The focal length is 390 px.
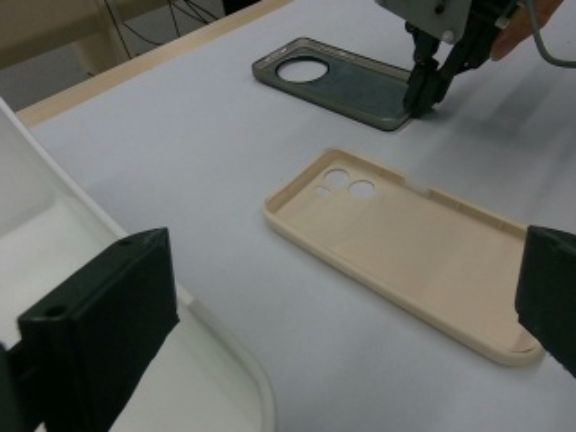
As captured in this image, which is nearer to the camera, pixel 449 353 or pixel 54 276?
pixel 449 353

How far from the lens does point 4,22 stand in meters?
1.370

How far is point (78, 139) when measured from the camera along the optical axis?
35.1cm

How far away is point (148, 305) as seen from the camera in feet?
0.271

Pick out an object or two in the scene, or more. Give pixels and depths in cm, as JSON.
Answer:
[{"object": "dark grey translucent phone case", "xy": [330, 81], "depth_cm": 36.2}, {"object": "beige phone case", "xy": [411, 243], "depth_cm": 22.3}]

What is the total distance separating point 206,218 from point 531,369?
0.656ft

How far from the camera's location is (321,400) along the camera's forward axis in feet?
0.564

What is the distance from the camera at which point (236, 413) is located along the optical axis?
17.1 cm

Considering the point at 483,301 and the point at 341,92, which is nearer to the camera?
the point at 483,301

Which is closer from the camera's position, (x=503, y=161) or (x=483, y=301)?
(x=483, y=301)

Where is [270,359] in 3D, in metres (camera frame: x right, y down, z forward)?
(-0.008, 0.069, 0.188)

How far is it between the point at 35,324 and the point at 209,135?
0.284 m

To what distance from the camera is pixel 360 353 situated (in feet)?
0.603

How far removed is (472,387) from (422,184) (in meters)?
0.127

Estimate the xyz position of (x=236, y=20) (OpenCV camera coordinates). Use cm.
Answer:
(-7.3, -28.0, 56.5)

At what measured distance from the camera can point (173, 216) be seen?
26.6 centimetres

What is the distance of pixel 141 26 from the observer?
88.68 inches

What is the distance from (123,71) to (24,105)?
5.965ft
